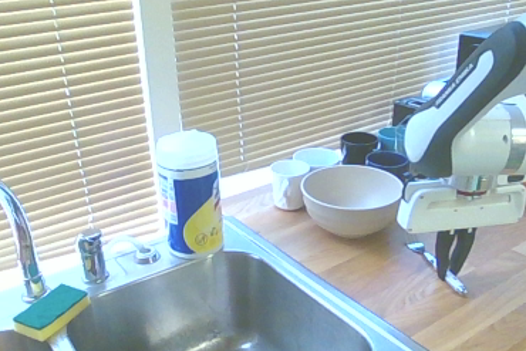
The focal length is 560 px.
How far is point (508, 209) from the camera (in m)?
0.87
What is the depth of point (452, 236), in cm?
87.9
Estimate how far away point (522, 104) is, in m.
0.71
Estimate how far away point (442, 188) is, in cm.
83.4
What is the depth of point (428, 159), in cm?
69.9
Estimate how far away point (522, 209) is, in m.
0.87
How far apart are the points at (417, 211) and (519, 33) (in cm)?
35.0
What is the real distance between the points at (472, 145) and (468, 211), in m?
0.20
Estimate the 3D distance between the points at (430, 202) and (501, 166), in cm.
15.3
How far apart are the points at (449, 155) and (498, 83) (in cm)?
13.8
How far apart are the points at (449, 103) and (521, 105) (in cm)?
13.2
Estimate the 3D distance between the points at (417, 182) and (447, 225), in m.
0.09
